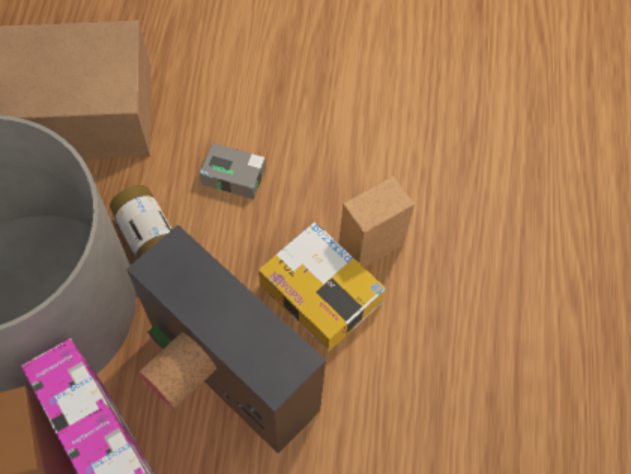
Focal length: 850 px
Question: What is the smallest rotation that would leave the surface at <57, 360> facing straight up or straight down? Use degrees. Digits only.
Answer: 0

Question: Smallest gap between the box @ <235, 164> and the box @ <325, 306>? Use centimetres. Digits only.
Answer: 8

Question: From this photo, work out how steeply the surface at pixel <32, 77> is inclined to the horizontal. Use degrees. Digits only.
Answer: 0

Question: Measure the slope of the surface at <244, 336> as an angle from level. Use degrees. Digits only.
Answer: 0

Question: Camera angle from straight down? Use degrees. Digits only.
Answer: 26

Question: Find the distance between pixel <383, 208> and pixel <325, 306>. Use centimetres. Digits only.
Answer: 11

